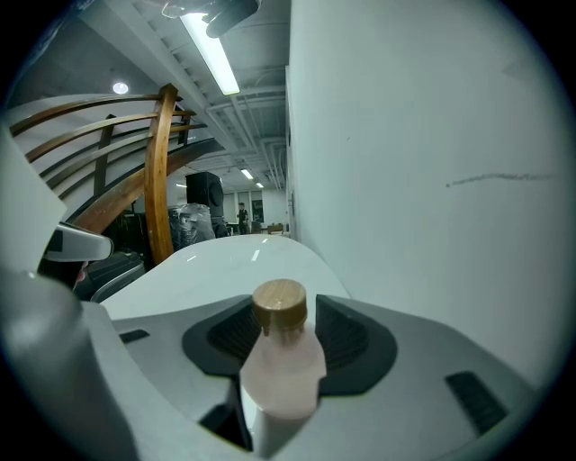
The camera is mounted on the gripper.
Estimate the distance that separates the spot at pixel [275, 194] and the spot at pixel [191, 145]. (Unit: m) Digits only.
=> 2.92
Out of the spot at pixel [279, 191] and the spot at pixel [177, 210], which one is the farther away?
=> spot at pixel [279, 191]
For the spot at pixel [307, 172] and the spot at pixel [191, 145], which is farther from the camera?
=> spot at pixel [191, 145]
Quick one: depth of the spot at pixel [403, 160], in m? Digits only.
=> 0.08
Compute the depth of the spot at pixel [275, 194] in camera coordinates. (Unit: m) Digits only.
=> 4.12
